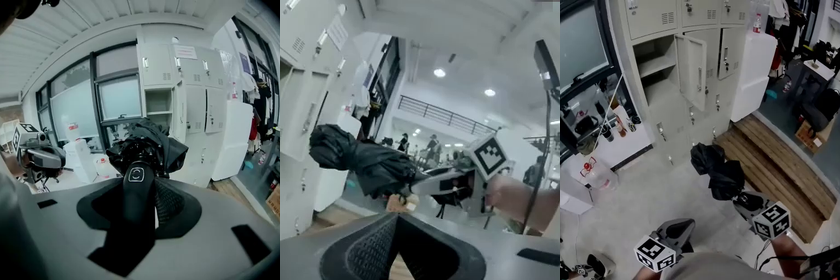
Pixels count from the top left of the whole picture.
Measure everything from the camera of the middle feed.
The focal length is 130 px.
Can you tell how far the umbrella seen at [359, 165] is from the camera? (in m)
0.23 m

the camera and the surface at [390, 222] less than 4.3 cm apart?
No

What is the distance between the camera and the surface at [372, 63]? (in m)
2.32 m

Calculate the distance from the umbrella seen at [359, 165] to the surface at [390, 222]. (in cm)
17 cm

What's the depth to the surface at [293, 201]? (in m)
0.65 m

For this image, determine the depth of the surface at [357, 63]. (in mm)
1064 mm

